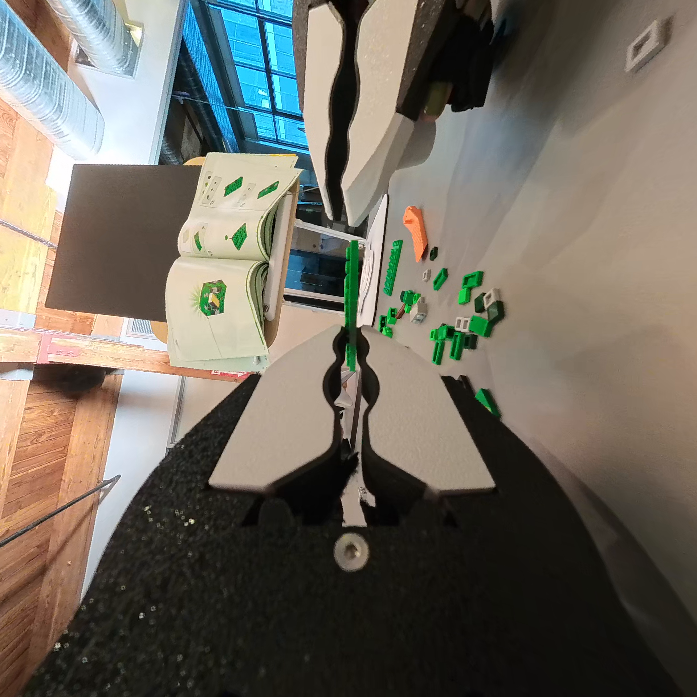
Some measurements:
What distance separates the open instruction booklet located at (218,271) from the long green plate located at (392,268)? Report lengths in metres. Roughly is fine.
About 0.27 m apart.

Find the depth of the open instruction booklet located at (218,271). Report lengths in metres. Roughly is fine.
Roughly 0.44 m from the viewpoint.

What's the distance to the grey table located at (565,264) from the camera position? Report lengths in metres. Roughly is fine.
About 0.10 m.

